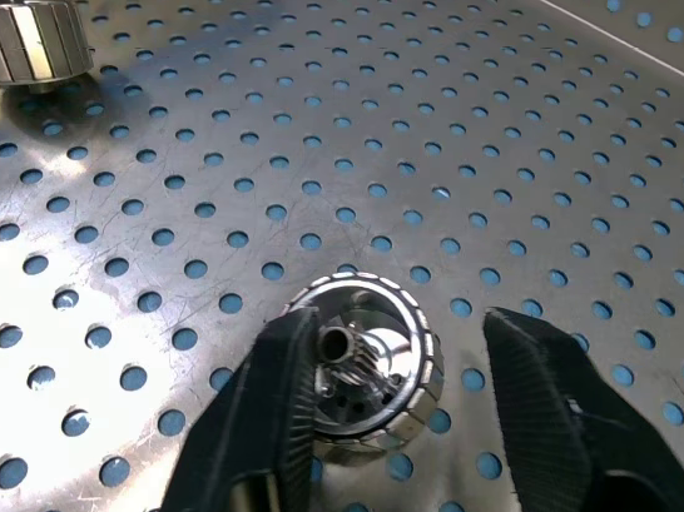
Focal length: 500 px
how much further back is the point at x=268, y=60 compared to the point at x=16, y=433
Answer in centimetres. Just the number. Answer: 8.4
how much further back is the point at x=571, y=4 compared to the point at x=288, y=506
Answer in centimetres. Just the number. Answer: 17.3
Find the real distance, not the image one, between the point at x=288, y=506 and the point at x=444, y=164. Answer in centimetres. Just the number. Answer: 13.2
